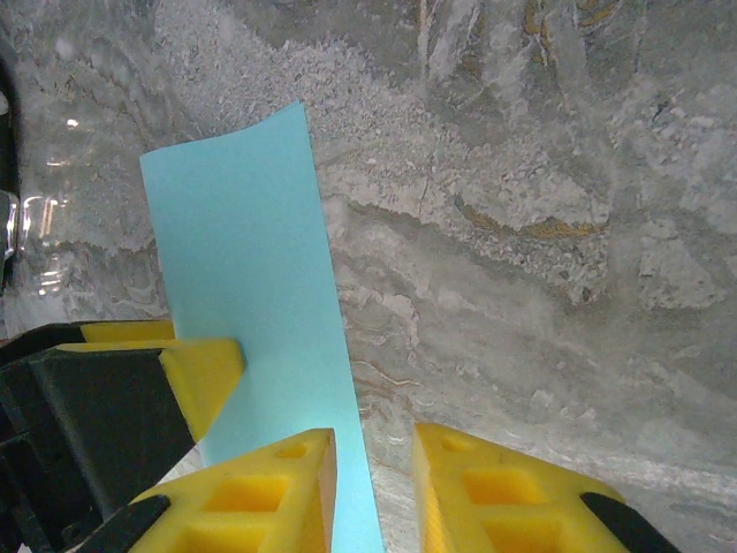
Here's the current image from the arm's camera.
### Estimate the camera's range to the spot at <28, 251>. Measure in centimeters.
The spot at <28, 251> appears at a camera distance of 46.2 cm.

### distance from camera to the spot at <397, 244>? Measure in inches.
The z-distance from the camera to the spot at <397, 244> is 5.6 in.

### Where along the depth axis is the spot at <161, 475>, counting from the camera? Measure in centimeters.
The spot at <161, 475> is at a depth of 15.2 cm.

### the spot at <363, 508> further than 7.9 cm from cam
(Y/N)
Y

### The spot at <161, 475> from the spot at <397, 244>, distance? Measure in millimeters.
Taking depth into account, the spot at <161, 475> and the spot at <397, 244> are 112 mm apart.

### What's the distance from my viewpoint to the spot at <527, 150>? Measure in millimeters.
From where the picture was taken, the spot at <527, 150> is about 111 mm away.

